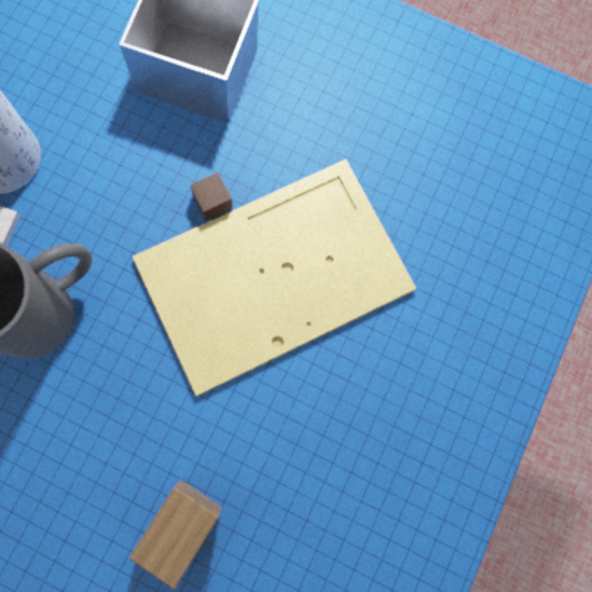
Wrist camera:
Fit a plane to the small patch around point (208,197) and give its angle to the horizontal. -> 1°
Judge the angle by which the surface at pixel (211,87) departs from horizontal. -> 90°
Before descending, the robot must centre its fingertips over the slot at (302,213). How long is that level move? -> 8.0in
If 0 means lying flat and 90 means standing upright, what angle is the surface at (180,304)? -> 0°
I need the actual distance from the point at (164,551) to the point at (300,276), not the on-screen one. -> 9.1in
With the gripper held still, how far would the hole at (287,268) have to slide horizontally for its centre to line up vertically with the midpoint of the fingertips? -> 6.1in
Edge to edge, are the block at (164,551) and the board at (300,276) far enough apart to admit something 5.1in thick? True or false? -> False
